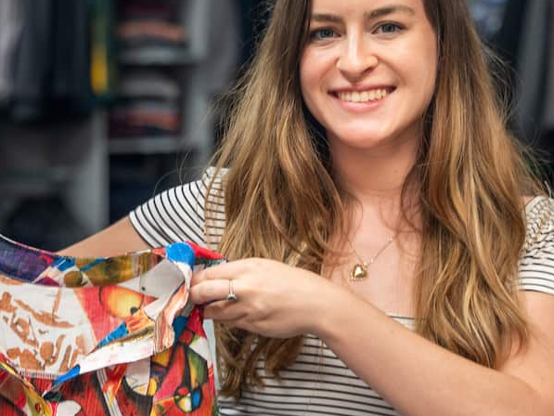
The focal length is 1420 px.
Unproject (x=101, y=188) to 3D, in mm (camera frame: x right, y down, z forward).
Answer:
(-733, -83, 5918)

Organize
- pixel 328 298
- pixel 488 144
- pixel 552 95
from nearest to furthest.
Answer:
pixel 328 298, pixel 488 144, pixel 552 95

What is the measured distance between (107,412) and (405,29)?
1.75 ft

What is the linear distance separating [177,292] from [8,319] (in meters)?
0.20

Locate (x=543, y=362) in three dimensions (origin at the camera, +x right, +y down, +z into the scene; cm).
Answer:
(28, 16, 150)

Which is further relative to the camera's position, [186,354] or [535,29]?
[535,29]

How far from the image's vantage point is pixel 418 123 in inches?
65.9

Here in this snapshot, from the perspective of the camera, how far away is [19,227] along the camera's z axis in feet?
19.1

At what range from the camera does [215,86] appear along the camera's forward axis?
608 cm

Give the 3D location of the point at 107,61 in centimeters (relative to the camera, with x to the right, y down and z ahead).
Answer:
(-68, -59, 569)

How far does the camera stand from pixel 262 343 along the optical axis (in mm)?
1602

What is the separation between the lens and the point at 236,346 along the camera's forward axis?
64.2 inches

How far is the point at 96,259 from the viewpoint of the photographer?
1494 mm

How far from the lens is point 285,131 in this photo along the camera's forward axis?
65.8 inches

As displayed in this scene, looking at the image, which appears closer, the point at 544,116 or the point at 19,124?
the point at 544,116

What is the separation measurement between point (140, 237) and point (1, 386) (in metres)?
0.36

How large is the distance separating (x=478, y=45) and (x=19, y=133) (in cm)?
471

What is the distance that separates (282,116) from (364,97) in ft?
0.42

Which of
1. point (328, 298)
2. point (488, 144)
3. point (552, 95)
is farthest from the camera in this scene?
point (552, 95)

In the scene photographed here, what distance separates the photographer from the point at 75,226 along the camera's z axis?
590cm

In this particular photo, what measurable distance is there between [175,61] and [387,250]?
453 cm

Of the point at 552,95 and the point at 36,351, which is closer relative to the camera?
the point at 36,351

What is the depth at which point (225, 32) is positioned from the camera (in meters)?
6.01
